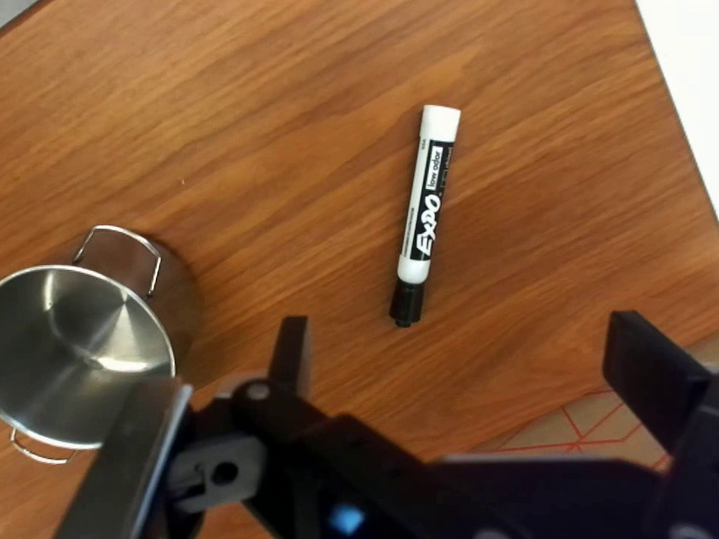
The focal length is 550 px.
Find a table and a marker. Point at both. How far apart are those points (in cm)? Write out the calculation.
Table: pixel (261, 149), depth: about 28.8 cm
Marker: pixel (427, 198), depth: about 28.6 cm
Offset in the image plane: about 9.1 cm
Depth offset = 28.8 - 28.6 = 0.2 cm
Straight-line distance = sqrt(offset in the image plane^2 + depth offset^2) = sqrt(9.1^2 + 0.2^2) = 9.1 cm
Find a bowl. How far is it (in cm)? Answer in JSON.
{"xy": [34, 330], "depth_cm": 30.5}
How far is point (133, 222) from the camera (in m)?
0.301
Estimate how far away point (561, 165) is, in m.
0.294
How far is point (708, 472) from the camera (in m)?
0.081
